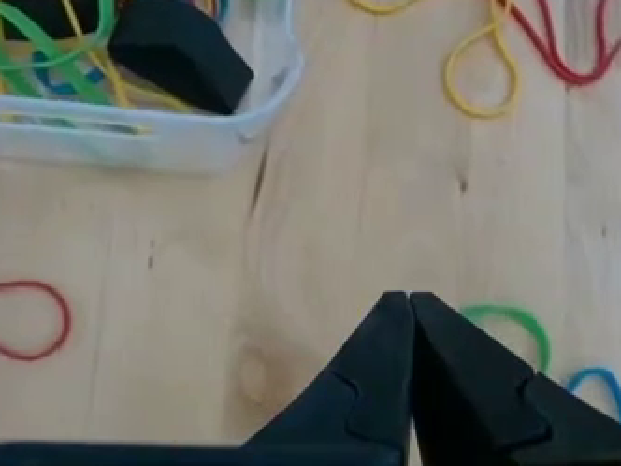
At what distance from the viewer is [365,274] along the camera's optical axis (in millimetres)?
248

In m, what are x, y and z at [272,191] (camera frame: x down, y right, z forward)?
(-0.017, -0.015, 0.247)

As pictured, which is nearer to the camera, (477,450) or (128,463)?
(128,463)

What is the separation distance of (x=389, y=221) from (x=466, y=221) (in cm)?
3.5

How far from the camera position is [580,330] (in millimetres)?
260

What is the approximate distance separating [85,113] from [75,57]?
0.020 m

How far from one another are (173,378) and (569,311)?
168 millimetres

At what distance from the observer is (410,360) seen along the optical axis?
0.080 meters

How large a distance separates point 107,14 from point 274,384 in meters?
0.150

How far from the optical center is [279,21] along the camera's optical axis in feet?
0.857

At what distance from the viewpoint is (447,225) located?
25.7 centimetres

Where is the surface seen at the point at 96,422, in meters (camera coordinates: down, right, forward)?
(0.067, -0.076, 0.221)

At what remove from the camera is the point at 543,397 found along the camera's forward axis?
0.068 metres

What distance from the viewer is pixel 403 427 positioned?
63mm

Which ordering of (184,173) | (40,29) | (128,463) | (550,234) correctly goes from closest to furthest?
(128,463) < (40,29) < (184,173) < (550,234)

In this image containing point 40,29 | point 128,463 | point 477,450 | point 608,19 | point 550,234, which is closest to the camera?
point 128,463

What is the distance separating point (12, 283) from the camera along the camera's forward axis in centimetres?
22.4

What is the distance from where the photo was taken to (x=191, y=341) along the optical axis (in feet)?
0.759

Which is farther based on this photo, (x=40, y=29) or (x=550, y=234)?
(x=550, y=234)

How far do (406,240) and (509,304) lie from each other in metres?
0.052

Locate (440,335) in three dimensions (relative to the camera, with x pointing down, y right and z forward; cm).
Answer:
(1.5, 1.9, 8.6)

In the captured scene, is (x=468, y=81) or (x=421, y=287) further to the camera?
(x=468, y=81)

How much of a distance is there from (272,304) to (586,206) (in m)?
0.150
